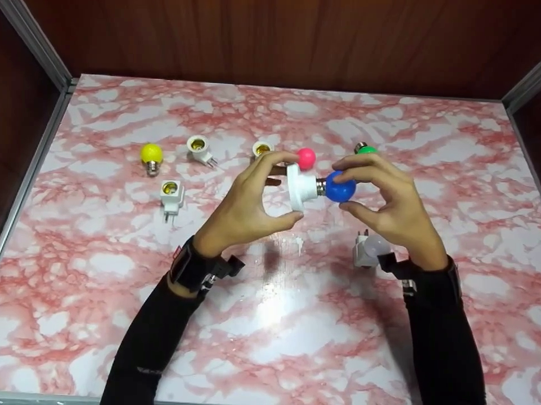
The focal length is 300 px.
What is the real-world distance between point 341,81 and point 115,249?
679 millimetres

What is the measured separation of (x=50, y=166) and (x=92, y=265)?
0.26 meters

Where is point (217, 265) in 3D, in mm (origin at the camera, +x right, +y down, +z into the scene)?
(-73, 87, 403)

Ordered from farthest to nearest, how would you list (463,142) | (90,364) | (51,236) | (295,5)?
1. (463,142)
2. (295,5)
3. (51,236)
4. (90,364)

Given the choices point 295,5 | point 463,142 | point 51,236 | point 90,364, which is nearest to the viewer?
point 90,364

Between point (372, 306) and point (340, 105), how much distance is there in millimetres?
482

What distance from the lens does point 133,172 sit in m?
0.63

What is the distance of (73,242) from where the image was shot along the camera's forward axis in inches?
21.81

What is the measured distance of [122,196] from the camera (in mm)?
605

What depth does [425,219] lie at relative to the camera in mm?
384

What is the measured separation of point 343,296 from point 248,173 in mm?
316

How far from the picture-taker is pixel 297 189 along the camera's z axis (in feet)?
1.31

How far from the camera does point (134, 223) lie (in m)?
0.58

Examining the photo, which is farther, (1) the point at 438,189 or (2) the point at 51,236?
(1) the point at 438,189

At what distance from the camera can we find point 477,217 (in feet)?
2.15

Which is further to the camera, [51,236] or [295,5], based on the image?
[295,5]

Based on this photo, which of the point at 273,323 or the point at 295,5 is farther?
the point at 295,5

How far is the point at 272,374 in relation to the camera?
491 mm

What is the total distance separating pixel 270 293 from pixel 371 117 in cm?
50.1

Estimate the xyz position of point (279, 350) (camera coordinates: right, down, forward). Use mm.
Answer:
(14, 254, 508)

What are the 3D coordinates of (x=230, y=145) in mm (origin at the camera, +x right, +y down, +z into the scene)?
(-93, -131, 681)

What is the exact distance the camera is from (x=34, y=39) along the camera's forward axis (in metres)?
0.65

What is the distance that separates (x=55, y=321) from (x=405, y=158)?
779 millimetres
